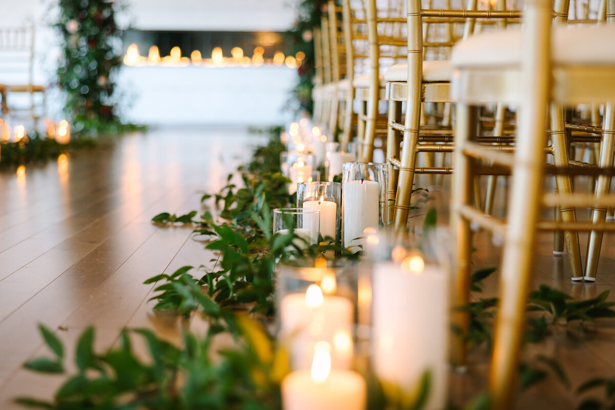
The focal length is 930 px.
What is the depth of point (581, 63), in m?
1.528
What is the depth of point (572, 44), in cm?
152.4
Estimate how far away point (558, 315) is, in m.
1.944
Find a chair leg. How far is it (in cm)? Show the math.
Pixel: (462, 228)
Endpoints: (458, 365), (464, 105)
Apparent size = sqrt((464 - 458)^2 + (365 - 105)^2) = 260 px
True size ≈ 48.2 cm
Depth = focal length * true size / apparent size = 930 * 48.2 / 260 = 172.4 cm
